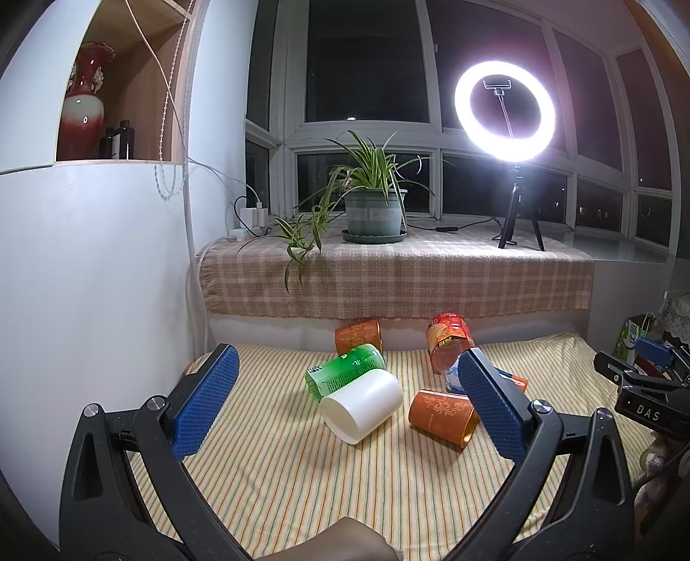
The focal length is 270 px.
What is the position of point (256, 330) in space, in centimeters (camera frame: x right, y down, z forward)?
(-19.0, 12.2, 53.2)

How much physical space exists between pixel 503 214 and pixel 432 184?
1.388ft

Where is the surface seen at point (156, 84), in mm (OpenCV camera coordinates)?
(-413, -409, 351)

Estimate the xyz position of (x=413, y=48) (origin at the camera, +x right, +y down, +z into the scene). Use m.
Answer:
(0.330, -1.103, 0.927)

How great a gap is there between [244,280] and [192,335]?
0.178 meters

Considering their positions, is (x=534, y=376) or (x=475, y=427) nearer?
(x=475, y=427)

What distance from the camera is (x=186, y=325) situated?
1.550 ft

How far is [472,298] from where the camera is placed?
481mm

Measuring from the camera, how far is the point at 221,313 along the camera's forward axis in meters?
0.522

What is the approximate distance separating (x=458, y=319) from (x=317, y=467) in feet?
1.111

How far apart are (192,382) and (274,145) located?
1140 mm

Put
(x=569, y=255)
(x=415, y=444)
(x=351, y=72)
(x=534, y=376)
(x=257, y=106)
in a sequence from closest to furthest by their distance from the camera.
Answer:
(x=415, y=444) < (x=534, y=376) < (x=569, y=255) < (x=257, y=106) < (x=351, y=72)

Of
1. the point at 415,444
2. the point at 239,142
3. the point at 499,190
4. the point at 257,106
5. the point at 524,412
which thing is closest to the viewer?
the point at 524,412

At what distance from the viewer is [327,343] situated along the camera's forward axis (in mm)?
529

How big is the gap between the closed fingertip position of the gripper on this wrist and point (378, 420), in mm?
223

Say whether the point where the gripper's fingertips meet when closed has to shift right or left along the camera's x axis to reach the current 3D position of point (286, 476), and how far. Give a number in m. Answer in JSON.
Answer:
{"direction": "left", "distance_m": 0.069}

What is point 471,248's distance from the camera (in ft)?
1.692

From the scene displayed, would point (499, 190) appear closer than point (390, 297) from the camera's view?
No

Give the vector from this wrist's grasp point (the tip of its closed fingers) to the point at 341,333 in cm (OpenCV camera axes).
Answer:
(-0.9, 7.6, 34.9)

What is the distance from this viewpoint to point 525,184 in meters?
0.491

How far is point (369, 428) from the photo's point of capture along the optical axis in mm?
280

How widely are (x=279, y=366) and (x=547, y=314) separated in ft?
1.962

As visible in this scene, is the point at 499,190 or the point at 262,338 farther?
the point at 499,190

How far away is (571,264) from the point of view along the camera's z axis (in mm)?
446

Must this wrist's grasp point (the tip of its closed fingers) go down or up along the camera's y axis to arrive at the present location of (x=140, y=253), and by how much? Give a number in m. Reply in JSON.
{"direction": "up", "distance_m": 0.068}

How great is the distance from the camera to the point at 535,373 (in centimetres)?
37.4

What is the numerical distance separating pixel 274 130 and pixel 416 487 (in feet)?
4.172
